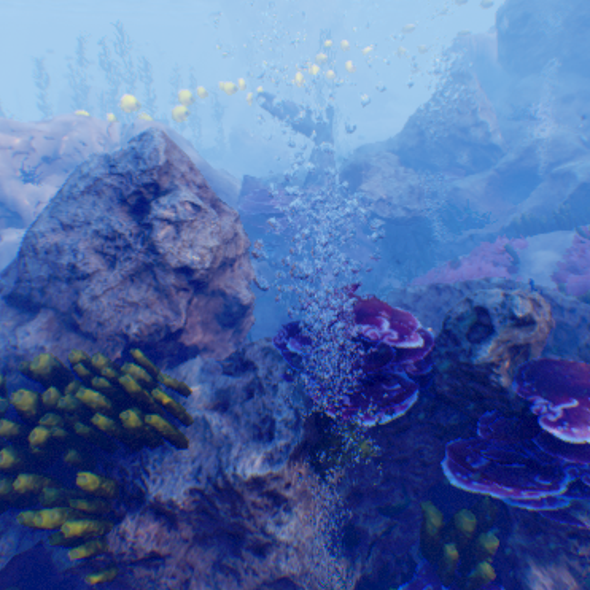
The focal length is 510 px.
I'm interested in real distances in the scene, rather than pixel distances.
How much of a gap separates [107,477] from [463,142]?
49.5 ft

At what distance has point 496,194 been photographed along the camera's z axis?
51.8 ft

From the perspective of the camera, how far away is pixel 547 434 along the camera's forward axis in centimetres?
406

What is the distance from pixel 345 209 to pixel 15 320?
10909 millimetres

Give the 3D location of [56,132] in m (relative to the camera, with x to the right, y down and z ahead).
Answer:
(-6.27, -4.34, 13.15)

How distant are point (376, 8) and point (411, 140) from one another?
200 feet

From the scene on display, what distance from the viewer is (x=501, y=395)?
422 centimetres

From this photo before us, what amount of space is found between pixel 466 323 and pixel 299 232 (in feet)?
31.2

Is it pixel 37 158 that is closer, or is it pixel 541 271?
pixel 541 271

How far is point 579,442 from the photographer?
392 centimetres

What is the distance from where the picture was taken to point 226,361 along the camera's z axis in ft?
16.8

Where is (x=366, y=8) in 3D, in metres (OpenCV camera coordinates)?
(10.09, -40.35, 65.68)

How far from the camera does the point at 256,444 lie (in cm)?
431

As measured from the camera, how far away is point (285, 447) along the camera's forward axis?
4.26 meters

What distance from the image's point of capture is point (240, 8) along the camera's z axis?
45.1 m

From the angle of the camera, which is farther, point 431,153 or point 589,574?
point 431,153

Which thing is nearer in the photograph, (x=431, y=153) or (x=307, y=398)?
(x=307, y=398)

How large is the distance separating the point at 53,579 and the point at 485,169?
580 inches

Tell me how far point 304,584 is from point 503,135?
54.3 feet

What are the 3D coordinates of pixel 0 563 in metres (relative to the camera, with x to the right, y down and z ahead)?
(-2.37, 2.11, 4.63)

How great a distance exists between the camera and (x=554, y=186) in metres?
13.0

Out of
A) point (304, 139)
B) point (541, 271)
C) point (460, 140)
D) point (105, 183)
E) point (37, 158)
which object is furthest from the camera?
point (304, 139)

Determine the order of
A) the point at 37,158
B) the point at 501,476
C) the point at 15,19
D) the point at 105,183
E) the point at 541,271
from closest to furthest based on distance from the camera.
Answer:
the point at 501,476, the point at 105,183, the point at 541,271, the point at 37,158, the point at 15,19
